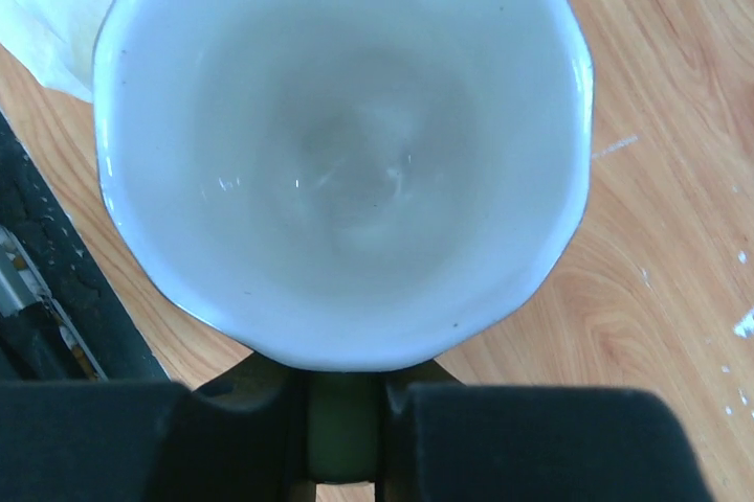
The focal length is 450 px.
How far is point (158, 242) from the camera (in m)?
0.07
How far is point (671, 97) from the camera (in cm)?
17.9
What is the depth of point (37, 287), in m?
0.21
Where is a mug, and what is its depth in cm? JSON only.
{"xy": [345, 140], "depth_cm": 10.9}
